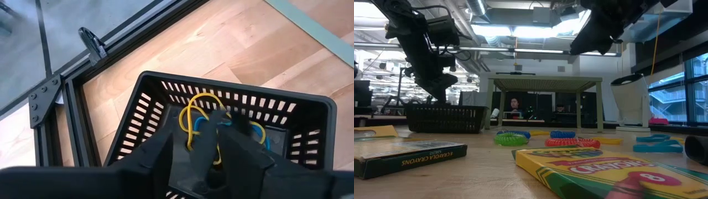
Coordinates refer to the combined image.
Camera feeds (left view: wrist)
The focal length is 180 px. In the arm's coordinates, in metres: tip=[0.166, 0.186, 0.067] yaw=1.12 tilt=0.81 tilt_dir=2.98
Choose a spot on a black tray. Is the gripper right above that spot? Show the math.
Black tray: at (309, 116)
Where the gripper would land: (208, 146)
Offset right in the picture: about 0.078 m
Offset up in the picture: about 0.016 m
Picture right, in the arm's axes = (cos(yaw), sin(yaw)) = (cos(1.12), sin(1.12)) = (0.436, 0.900)
Picture up, in the arm's axes = (-sin(yaw), cos(yaw)) = (-0.900, 0.436)
Move = offset right * picture right + offset up * picture up = 0.078 * (0.436, 0.900) + 0.016 * (-0.900, 0.436) = (0.020, 0.077) m
Target = tip + move = (0.166, 0.186) + (0.020, 0.077) = (0.186, 0.263) m
Distance to move = sqrt(0.020^2 + 0.077^2) = 0.080 m
Lined up (within 0.02 m)? 0.080 >= 0.02, so no
